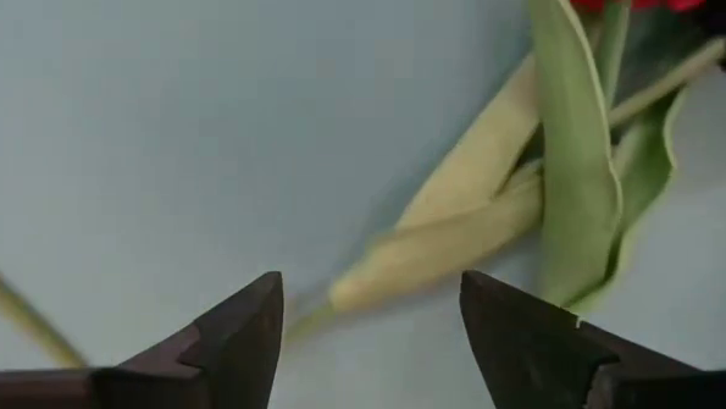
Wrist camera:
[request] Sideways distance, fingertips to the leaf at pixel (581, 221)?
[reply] Right: 5.3cm.
